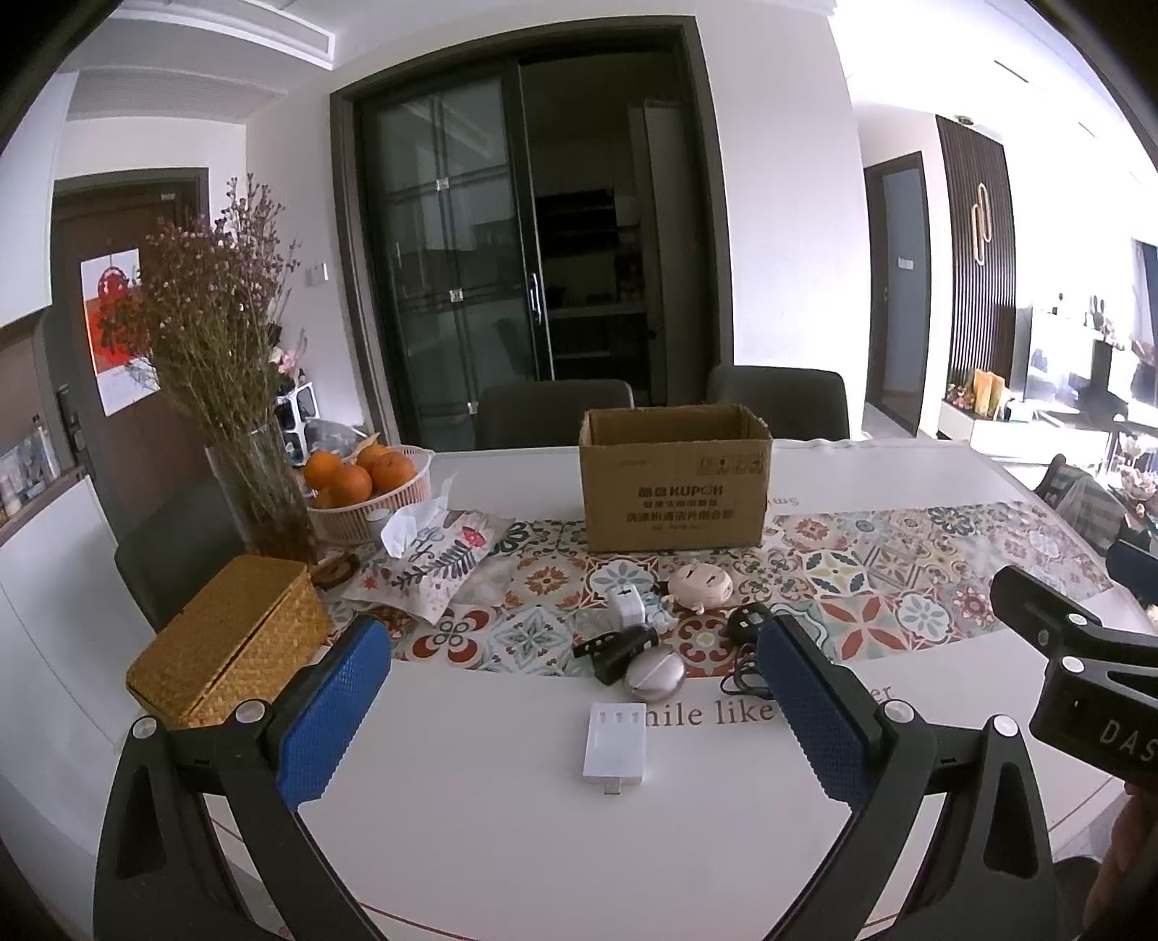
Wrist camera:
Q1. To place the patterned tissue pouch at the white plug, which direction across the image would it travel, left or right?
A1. right

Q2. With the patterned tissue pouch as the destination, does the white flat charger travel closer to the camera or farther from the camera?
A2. farther

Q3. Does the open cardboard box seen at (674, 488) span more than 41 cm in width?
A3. no

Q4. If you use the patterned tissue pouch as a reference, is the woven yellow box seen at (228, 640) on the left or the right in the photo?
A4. left

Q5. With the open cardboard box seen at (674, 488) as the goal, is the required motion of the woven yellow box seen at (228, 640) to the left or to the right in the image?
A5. right

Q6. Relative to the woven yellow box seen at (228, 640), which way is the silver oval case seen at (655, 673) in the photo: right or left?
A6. right

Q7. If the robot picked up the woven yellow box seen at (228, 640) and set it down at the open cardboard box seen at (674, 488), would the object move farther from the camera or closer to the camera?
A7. farther

